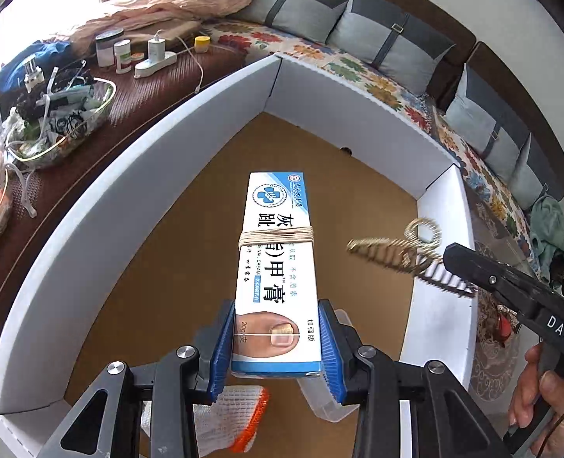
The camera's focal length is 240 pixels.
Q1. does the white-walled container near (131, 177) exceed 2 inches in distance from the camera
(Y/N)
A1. Y

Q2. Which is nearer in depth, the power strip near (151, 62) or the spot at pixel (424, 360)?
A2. spot at pixel (424, 360)

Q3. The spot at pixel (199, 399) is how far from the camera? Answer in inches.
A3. 2.4

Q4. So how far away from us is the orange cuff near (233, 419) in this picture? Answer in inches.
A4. 5.0

